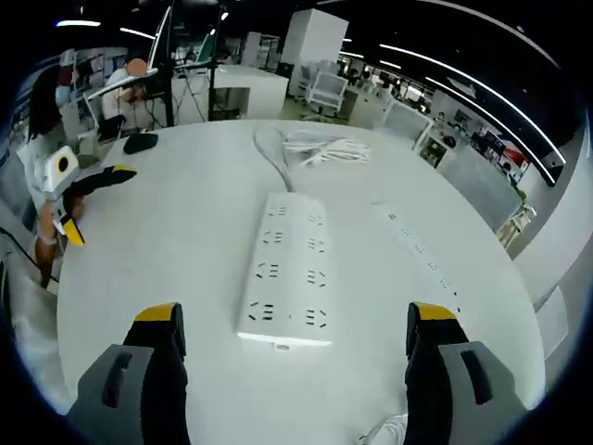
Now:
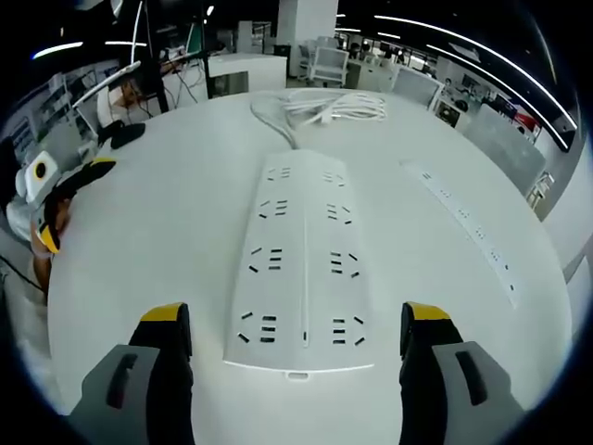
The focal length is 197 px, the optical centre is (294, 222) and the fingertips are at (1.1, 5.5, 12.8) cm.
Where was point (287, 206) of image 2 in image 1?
[282, 236]
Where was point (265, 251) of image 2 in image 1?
[267, 265]
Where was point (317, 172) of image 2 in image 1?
[304, 213]
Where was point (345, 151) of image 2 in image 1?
[328, 191]
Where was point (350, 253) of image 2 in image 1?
[320, 271]
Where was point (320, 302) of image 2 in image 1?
[300, 299]
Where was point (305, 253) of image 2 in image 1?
[292, 269]
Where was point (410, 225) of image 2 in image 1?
[370, 256]
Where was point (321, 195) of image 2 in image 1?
[306, 230]
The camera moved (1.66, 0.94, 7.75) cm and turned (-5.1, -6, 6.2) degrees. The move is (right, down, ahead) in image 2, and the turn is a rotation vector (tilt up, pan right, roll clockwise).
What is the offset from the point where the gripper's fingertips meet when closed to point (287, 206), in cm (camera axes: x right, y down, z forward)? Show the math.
Same point in image 1: (282, 236)
Lens distortion: small
With the camera's turn undone = (282, 236) rotated by (5.1, 6, -6.2) degrees = (303, 219)
Parallax in x = 303 − 287 = 16 px
Pixels from centre = 303 − 294 = 9 px
Depth = (focal length × move right − pixels from centre × move ahead) / parallax = (197 × 1.66 − 9 × 7.75) / 16 = (327.02 − 69.75) / 16 = 257.27 / 16 = 16.1 cm
Right of the camera = (x − centre x) × depth / focal length = (287 − 294) × 16.1 / 197 = -0.6 cm
Down from the camera = (y − centre y) × depth / focal length = (206 − 222) × 16.1 / 197 = -1.3 cm
From the fingertips = (right, down, depth) − fingertips = (-0.6, -1.3, 16.1) − (1.1, 5.5, 12.8) = (-1.7, -6.8, 3.3) cm
Would the fingertips close on that exact spot? no
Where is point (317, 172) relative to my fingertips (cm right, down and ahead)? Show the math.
Same point in image 1: (304, 213)
Lens distortion: small
With the camera's turn undone = (304, 213) rotated by (5.1, 6, -6.2) degrees = (323, 193)
Parallax in y = 193 − 172 = 21 px
Pixels from centre = 193 − 222 = -29 px
Depth = (focal length × move down − pixels from centre × move ahead) / parallax = (197 × 0.94 − (-29) × 7.75) / 21 = (185.18 − (-224.75)) / 21 = 409.93 / 21 = 19.5 cm
Right of the camera = (x − centre x) × depth / focal length = (317 − 294) × 19.5 / 197 = 2.3 cm
Down from the camera = (y − centre y) × depth / focal length = (172 − 222) × 19.5 / 197 = -4.9 cm
From the fingertips = (right, down, depth) − fingertips = (2.3, -4.9, 19.5) − (1.1, 5.5, 12.8) = (1.2, -10.4, 6.7) cm
Would the fingertips close on that exact spot? no
